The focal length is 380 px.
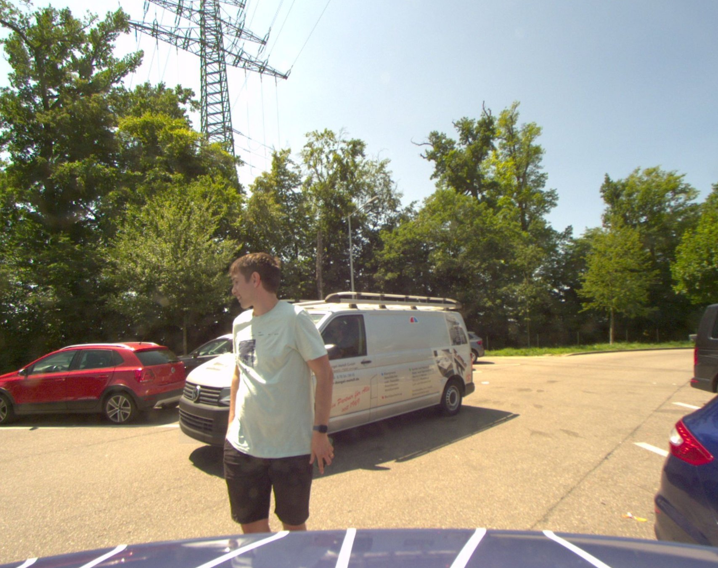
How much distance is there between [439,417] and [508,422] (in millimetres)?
1274

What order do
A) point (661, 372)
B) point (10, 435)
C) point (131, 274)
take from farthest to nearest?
1. point (131, 274)
2. point (661, 372)
3. point (10, 435)

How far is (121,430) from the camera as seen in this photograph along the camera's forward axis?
6433 mm

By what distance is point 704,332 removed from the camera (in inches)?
274

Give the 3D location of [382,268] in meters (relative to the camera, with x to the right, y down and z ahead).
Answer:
(1.74, -0.95, 27.27)

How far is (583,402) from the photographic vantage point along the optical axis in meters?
8.14

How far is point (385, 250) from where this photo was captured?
28.4m

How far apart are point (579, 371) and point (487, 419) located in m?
9.37

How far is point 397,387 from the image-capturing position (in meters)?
5.50

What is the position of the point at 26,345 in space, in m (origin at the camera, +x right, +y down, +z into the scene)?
(-16.53, 3.05, 18.56)

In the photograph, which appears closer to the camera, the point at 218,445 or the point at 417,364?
the point at 218,445

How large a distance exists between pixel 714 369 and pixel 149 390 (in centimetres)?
1010

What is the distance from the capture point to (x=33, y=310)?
19.2 meters

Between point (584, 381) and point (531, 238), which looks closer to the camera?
point (584, 381)

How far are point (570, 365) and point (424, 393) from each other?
43.2 feet

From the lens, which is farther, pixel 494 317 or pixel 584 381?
pixel 494 317

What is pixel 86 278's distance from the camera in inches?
825

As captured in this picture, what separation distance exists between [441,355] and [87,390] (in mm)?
6317

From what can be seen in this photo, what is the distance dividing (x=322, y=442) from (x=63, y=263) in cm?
2445

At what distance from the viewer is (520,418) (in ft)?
22.7

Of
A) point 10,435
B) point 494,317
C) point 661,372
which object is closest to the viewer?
point 10,435

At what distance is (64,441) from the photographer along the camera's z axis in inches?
239

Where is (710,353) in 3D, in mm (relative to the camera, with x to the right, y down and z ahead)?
(6242, 1238, 6773)
